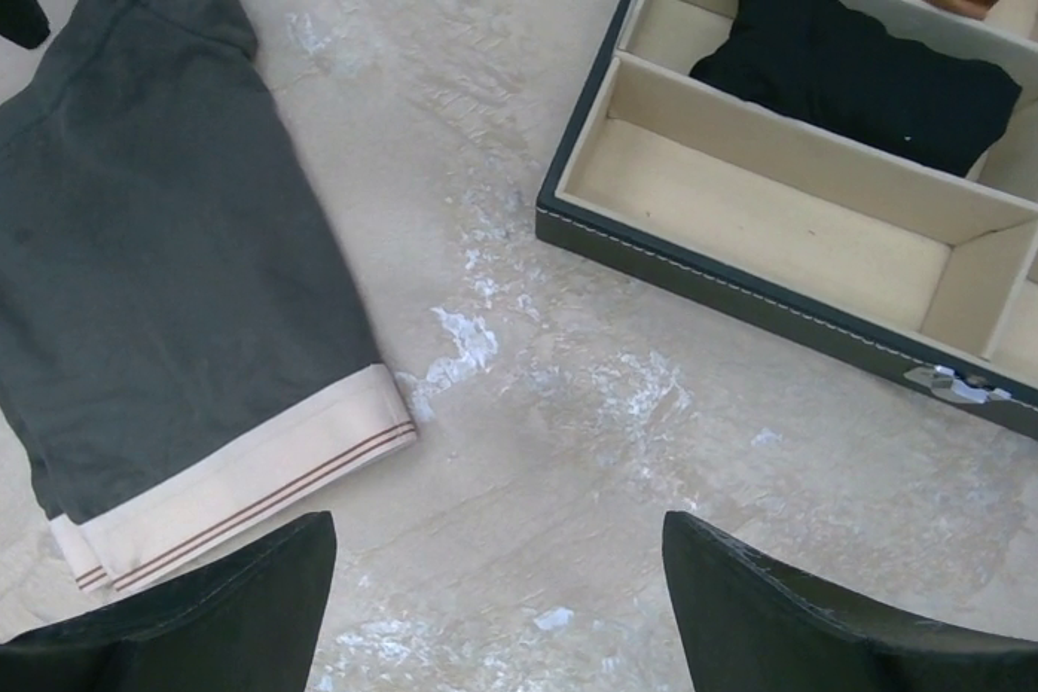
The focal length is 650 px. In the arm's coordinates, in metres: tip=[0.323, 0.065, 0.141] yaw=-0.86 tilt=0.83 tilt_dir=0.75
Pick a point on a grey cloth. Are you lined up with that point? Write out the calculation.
Grey cloth: pixel (146, 293)
Going straight down, the gripper lands at: (509, 477)
Error right in the picture ≈ -0.163 m
Error up in the picture ≈ 0.081 m
Picture right, in the arm's axes = (cos(yaw), sin(yaw)) = (cos(-0.86), sin(-0.86)) = (0.652, -0.758)
Picture up, in the arm's axes = (-sin(yaw), cos(yaw)) = (0.758, 0.652)
Move = error right × picture right + error up × picture up = -0.163 × (0.652, -0.758) + 0.081 × (0.758, 0.652) = (-0.045, 0.176) m
New position = tip + move = (0.323, 0.065) + (-0.045, 0.176) = (0.278, 0.241) m
Length of the move = √((-0.045)² + 0.176²) = 0.182 m
Lined up (within 0.02 m)? 0.182 ≥ 0.02, so no
